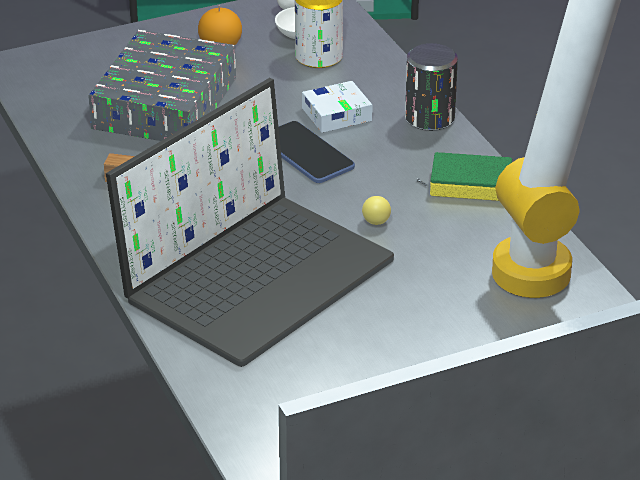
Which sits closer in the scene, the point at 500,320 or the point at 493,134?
the point at 500,320

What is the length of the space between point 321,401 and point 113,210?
598 millimetres

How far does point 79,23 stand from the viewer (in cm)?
463.8

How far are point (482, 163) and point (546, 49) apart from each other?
5.823 ft

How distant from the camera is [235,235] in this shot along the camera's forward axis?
2.709 meters

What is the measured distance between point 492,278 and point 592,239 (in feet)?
4.378

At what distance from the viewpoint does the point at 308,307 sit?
258.1cm

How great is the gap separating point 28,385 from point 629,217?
4.129 feet

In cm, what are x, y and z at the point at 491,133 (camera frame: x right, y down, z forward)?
(36.6, -22.7, 425.9)

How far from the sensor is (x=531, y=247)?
259.1 centimetres

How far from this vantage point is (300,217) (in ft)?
8.994

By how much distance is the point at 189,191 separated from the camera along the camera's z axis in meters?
2.624

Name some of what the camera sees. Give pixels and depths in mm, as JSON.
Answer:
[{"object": "can", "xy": [431, 86], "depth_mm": 2893}, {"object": "laptop", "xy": [229, 234], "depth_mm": 2711}]

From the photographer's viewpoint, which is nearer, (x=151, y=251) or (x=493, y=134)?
(x=151, y=251)

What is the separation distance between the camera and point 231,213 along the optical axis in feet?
8.873

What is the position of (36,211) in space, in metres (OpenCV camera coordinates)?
(-0.572, -0.057, 4.025)

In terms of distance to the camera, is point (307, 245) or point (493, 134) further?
point (493, 134)

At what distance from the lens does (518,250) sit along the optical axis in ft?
8.545
